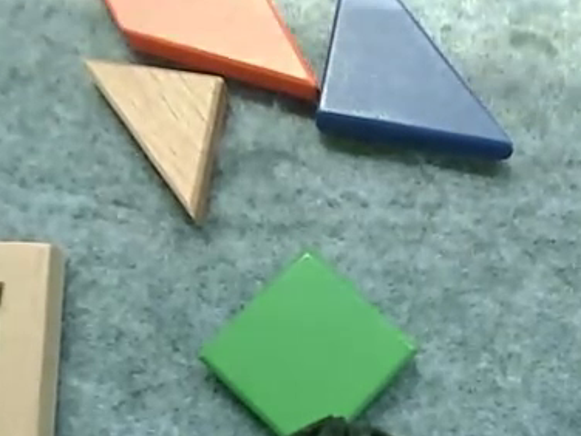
viewer distance to the dark blue triangle at (x=393, y=88) (cm) = 16.8
the green square breadth (cm) = 3.5
the dark blue triangle at (x=393, y=88) → the green square at (x=309, y=353) length (cm) = 6.7
the wooden triangle at (x=172, y=109)–the orange parallelogram at (x=197, y=11) distance (cm) = 2.6
